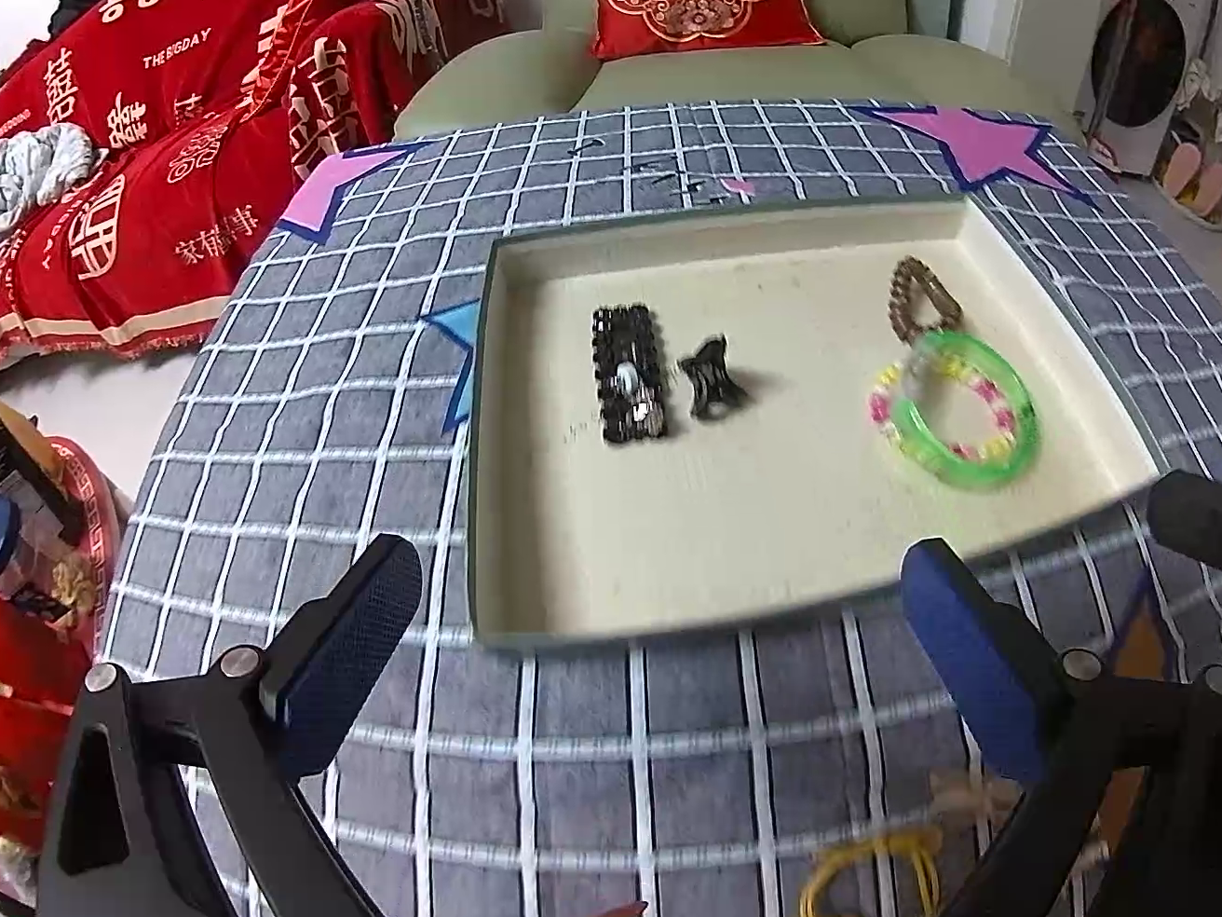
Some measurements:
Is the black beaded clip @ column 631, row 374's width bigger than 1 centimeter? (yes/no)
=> yes
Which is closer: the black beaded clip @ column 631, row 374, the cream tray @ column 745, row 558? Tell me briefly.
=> Closer: the cream tray
